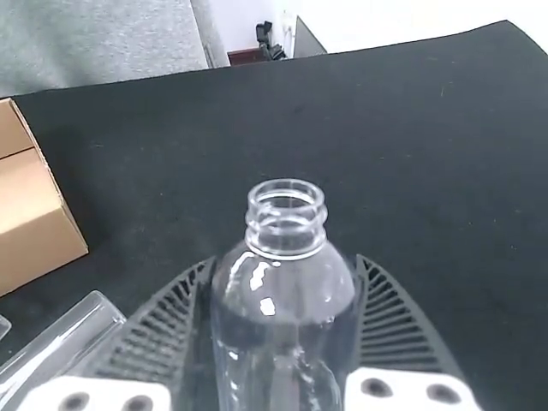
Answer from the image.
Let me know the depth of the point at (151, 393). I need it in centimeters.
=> Approx. 7.5cm.
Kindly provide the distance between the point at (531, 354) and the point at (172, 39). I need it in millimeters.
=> Approx. 408mm.
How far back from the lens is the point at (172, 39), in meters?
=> Approx. 0.412m.
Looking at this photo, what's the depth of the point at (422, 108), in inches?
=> Approx. 14.4in.
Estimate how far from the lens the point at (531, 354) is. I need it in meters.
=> Approx. 0.221m.
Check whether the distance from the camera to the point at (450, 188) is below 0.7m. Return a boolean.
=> True
